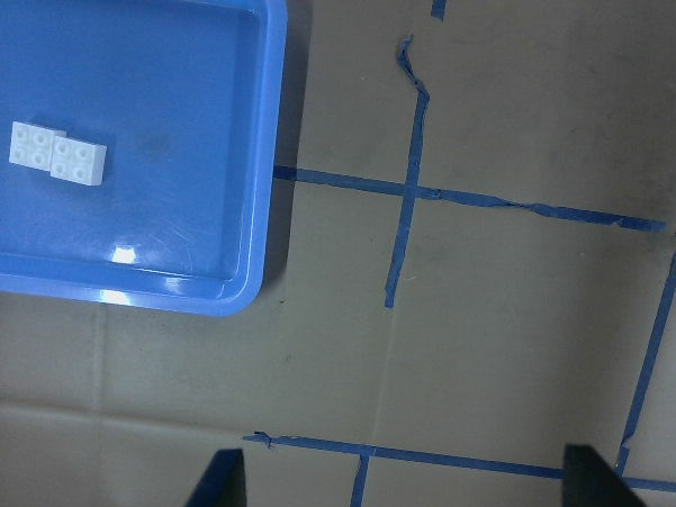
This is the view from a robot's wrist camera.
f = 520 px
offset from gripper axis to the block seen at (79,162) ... Left by 0.23 m, up by 0.11 m.
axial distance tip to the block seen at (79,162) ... 0.26 m.
